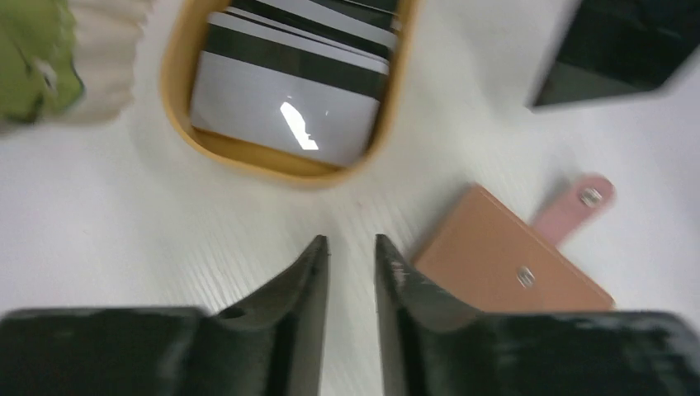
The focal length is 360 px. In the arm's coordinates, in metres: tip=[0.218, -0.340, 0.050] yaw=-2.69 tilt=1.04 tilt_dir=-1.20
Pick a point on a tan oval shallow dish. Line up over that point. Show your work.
Tan oval shallow dish: at (302, 175)
Where the gripper would land: (340, 246)
Offset right in the picture: about -0.020 m
Offset up in the picture: about 0.036 m
Picture right, in the arm's axes = (cos(yaw), sin(yaw)) = (cos(-2.69), sin(-2.69)) = (-0.900, -0.436)
Picture up, in the arm's axes = (-sin(yaw), cos(yaw)) = (0.436, -0.900)
Move = offset right * picture right + offset up * picture up = -0.020 * (-0.900, -0.436) + 0.036 * (0.436, -0.900) = (0.034, -0.024) m
Goal = tip + move = (0.218, -0.340) + (0.034, -0.024) = (0.252, -0.364) m
Length of the move = sqrt(0.034^2 + (-0.024)^2) = 0.042 m
Lined up to begin with (within 0.02 m)? 0.042 >= 0.02, so no
